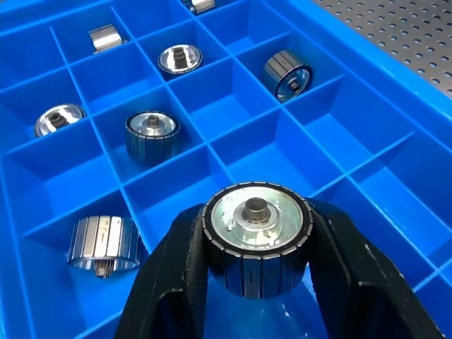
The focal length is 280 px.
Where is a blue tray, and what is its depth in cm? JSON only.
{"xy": [361, 144], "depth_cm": 18.9}
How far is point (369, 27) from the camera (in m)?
0.28
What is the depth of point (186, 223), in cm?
8.6
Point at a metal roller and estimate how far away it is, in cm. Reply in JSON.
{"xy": [256, 222], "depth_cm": 9.0}
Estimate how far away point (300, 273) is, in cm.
9.2
